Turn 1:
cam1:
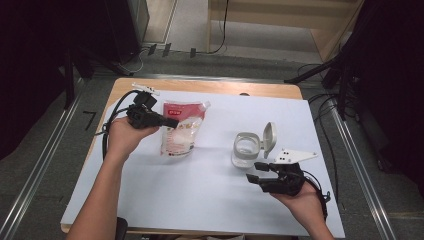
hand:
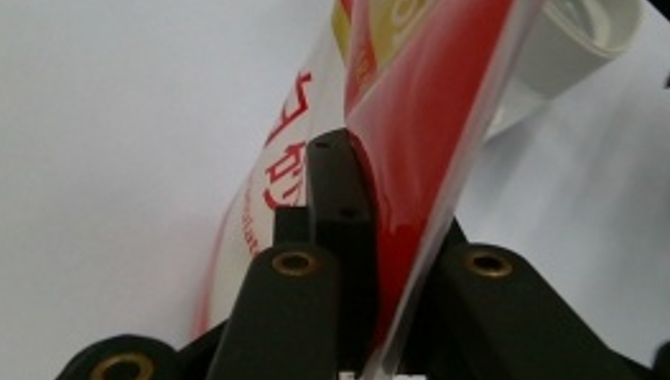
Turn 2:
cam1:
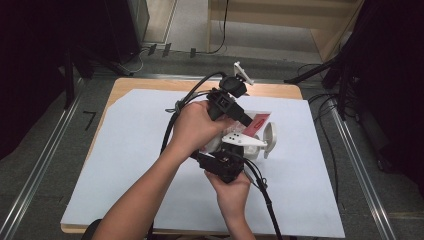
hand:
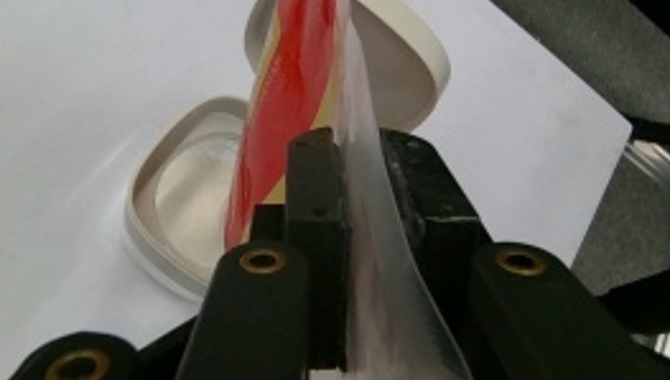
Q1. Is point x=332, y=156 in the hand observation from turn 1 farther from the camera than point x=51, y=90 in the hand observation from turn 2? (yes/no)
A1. no

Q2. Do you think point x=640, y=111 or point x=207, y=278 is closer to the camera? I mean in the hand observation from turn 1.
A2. point x=207, y=278

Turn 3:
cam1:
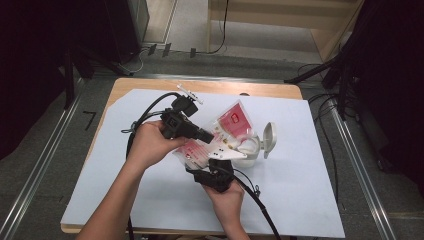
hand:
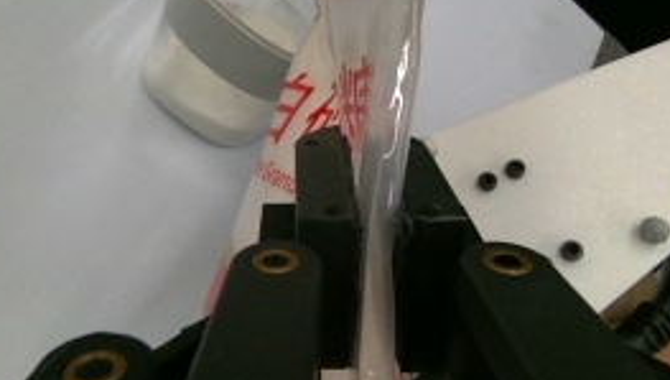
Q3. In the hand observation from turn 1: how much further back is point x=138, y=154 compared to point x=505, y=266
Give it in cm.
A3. 16 centimetres

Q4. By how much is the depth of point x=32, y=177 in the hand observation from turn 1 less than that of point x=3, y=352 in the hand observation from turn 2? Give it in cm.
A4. 5 centimetres

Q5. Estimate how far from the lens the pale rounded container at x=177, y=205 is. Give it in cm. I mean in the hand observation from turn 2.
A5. 31 centimetres

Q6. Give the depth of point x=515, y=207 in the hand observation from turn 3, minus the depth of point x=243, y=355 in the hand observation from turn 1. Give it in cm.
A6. 7 centimetres

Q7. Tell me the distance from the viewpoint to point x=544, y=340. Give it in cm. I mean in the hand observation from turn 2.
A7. 6 centimetres

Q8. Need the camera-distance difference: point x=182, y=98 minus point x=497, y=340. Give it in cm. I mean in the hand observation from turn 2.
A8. 26 centimetres

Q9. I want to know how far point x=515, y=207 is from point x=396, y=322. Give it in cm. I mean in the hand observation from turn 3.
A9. 5 centimetres

